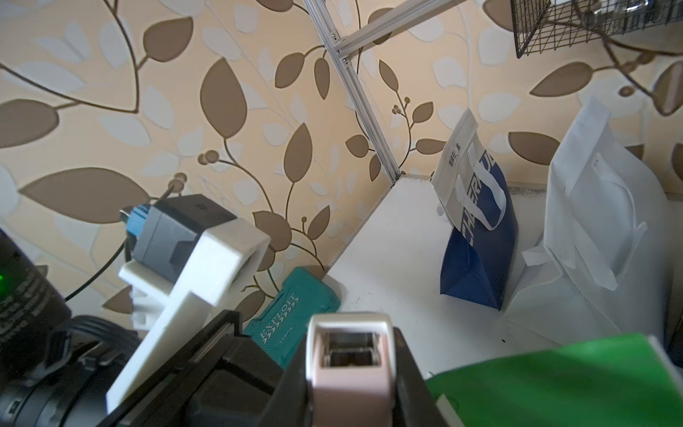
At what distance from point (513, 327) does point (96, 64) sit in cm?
80.7

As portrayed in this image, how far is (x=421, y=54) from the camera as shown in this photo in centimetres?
54.1

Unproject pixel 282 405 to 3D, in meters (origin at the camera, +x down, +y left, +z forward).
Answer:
(0.043, 0.015, 0.056)

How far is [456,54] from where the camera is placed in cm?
49.4

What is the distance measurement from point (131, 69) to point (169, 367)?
0.526 m

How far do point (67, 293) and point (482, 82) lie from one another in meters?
0.867

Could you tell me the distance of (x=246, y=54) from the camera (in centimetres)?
54.2

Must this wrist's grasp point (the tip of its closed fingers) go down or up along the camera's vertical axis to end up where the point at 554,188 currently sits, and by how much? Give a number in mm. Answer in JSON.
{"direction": "up", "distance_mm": 71}

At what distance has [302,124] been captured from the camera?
0.651 m

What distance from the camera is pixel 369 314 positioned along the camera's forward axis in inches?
2.89

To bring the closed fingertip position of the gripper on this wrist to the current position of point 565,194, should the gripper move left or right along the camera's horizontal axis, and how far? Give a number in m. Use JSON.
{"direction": "right", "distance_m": 0.243}

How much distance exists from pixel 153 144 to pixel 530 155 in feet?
2.587

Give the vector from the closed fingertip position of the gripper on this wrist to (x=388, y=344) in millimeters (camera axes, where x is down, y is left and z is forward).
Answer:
(-14, -11, -27)

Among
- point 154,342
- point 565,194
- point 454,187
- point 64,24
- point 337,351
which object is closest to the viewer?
point 337,351

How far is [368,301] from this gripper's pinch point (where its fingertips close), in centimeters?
49.9

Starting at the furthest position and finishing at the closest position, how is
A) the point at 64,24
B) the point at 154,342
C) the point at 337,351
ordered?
the point at 64,24 > the point at 154,342 > the point at 337,351

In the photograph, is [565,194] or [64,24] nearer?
[565,194]

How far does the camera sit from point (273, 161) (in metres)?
0.616

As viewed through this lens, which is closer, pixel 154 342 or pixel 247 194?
pixel 154 342

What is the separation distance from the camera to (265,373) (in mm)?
143

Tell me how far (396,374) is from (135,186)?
1.907 feet

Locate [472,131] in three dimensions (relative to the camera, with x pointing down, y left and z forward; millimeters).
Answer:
(-119, -208, 396)

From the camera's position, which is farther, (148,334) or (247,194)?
(247,194)

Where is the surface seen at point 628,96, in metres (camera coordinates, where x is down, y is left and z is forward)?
(-0.165, -0.444, 0.376)

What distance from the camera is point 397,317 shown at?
1.652 ft

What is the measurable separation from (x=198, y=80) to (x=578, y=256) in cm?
66.5

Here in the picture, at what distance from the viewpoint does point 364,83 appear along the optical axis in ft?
2.307
